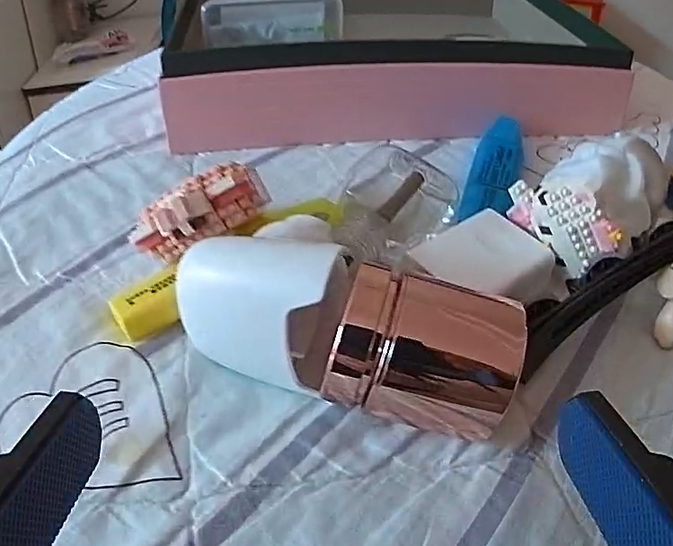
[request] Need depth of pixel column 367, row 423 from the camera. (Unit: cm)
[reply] roughly 17.0 cm
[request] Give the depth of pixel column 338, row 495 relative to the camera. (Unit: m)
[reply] roughly 0.151 m
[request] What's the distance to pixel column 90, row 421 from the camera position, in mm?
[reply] roughly 102 mm
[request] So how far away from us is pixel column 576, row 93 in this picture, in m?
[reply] roughly 0.297 m
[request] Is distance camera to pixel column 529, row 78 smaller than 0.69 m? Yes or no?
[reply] yes
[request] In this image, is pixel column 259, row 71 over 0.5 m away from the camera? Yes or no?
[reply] no
